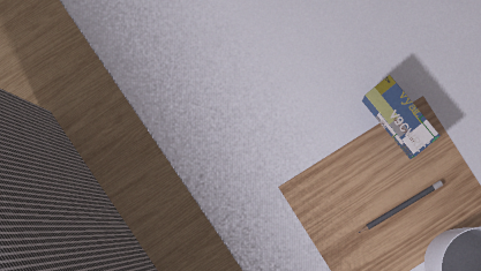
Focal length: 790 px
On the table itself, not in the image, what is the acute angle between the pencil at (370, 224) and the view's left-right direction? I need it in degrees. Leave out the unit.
31
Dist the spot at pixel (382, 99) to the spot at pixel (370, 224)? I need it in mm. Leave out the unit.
187
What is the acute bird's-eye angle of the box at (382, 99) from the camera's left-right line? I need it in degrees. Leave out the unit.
51
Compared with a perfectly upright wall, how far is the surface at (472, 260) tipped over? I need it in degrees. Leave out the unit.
90
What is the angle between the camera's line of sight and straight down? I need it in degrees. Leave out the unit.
8
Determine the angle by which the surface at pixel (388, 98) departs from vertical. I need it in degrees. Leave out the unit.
90
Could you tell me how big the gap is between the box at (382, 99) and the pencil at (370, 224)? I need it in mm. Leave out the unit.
49
